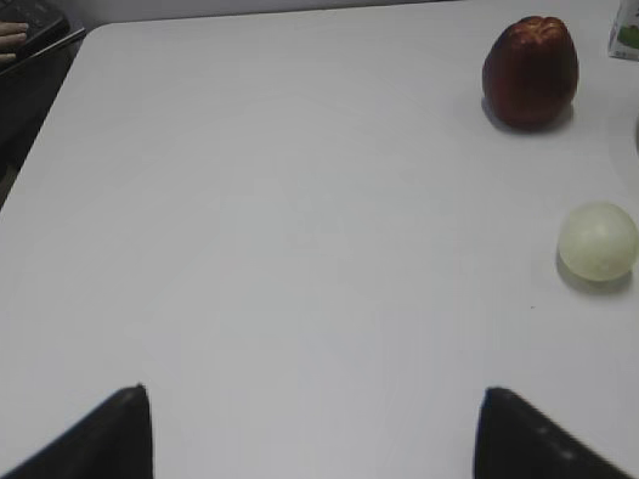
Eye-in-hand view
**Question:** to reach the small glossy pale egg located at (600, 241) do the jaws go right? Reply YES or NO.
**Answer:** YES

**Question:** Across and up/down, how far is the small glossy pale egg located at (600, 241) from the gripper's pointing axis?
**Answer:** 19.1 cm right and 4.3 cm down

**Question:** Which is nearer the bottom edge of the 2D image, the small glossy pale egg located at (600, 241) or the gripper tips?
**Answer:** the gripper tips

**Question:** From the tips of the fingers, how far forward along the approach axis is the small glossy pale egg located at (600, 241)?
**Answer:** roughly 27.3 cm

